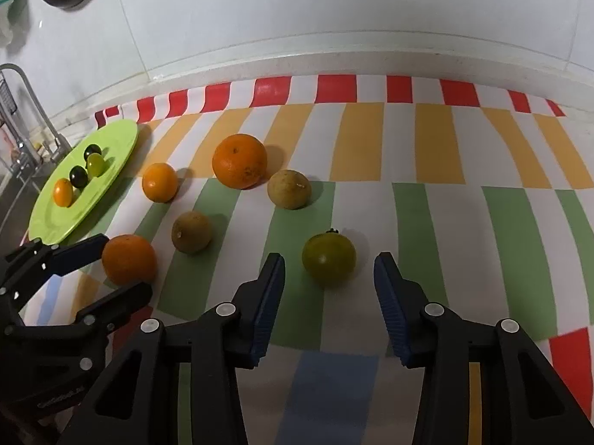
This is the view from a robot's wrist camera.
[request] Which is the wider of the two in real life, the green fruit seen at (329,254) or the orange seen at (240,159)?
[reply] The orange.
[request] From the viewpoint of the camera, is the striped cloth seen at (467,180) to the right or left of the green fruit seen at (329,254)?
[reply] Right.
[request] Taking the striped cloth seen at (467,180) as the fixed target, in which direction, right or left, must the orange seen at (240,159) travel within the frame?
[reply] Right.
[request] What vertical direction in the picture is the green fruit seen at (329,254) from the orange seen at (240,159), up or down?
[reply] Down.
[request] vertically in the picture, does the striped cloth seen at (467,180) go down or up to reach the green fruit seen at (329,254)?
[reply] Down.
